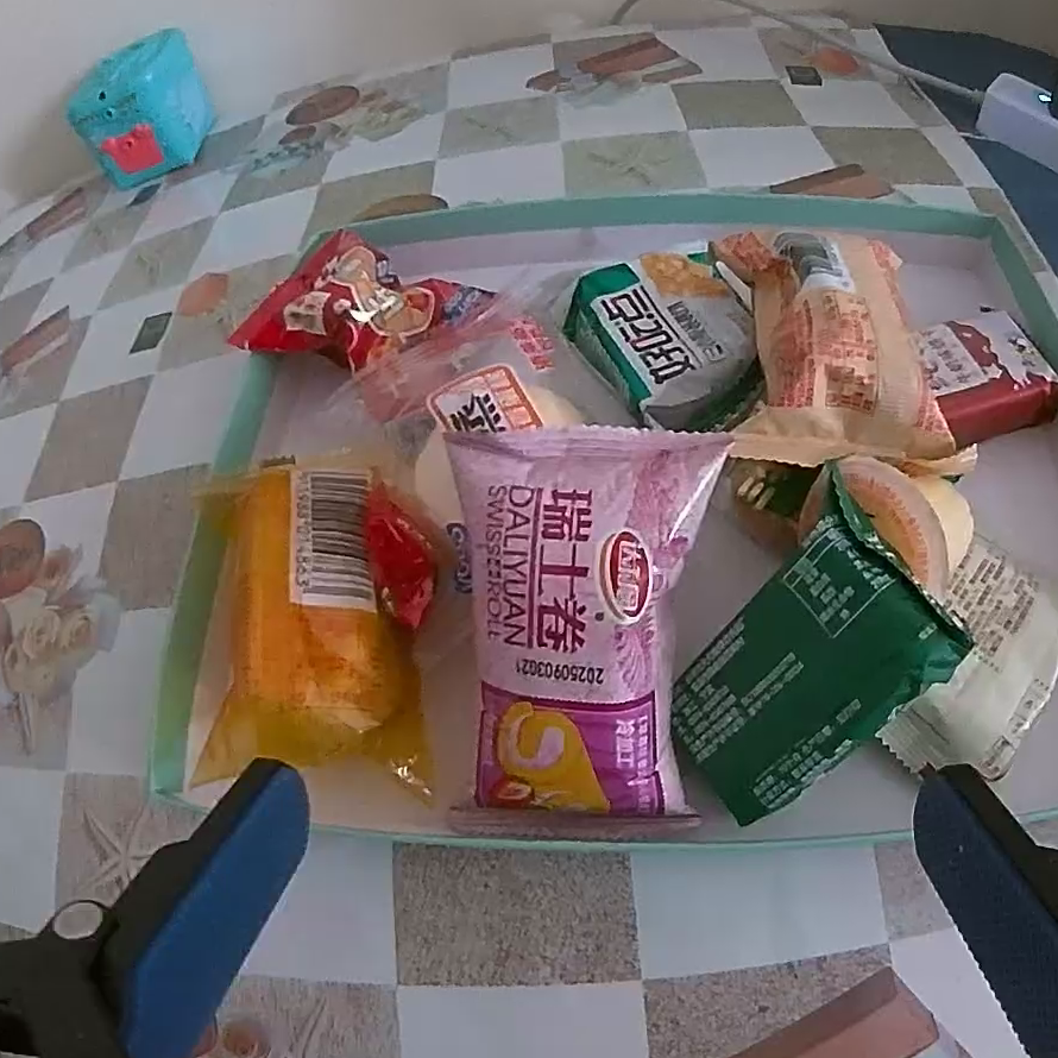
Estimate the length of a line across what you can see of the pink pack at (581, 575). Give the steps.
Actual size ≈ 8.9 cm
Opposite edges: (569, 809), (590, 427)
Size in pixels = √((590 − 569)² + (809 − 427)²) = 383 px
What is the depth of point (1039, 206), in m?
0.300
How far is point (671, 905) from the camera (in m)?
0.176
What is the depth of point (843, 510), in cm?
15.7
